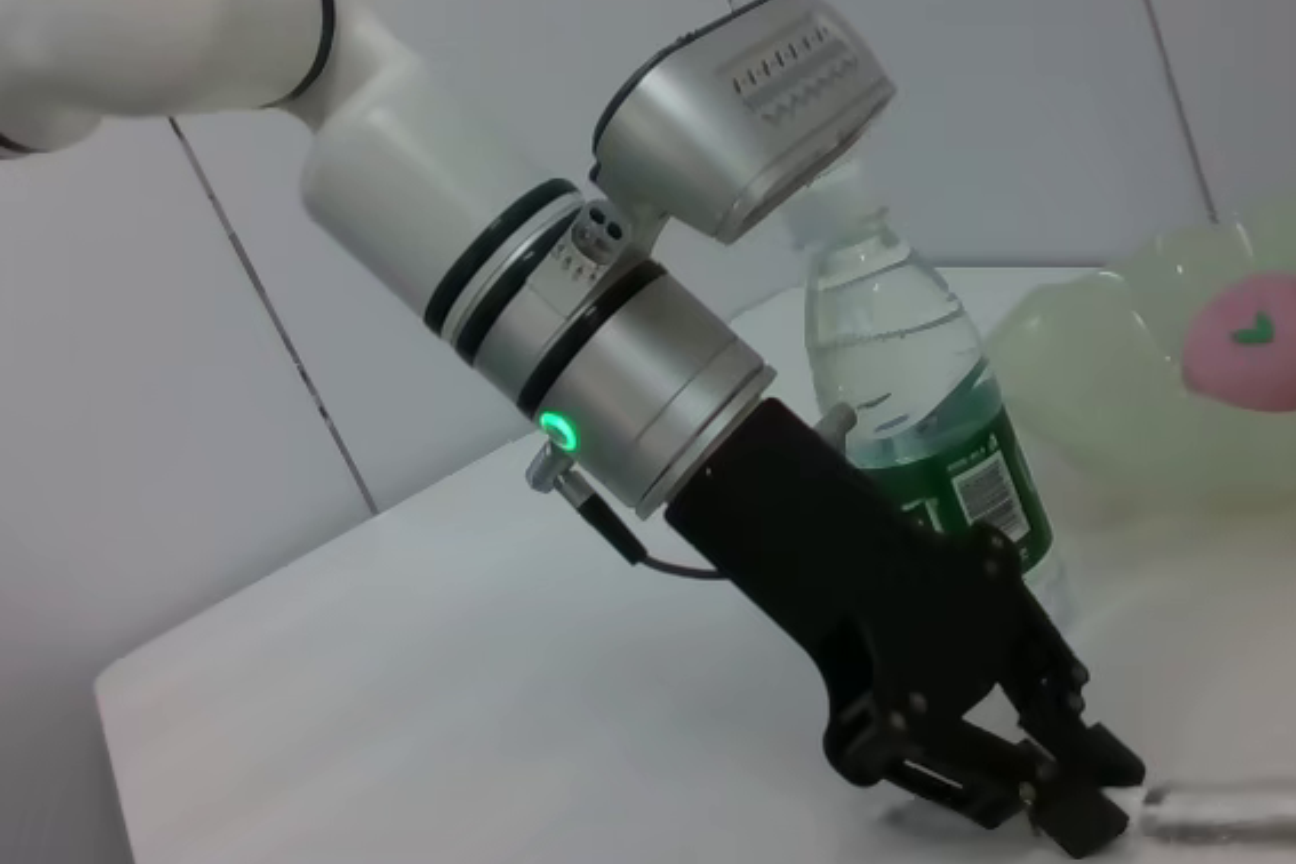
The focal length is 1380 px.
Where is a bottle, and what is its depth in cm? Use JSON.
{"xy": [897, 353], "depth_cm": 45.9}
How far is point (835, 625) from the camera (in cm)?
36.8
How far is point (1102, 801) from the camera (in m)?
0.372
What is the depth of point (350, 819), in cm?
55.8
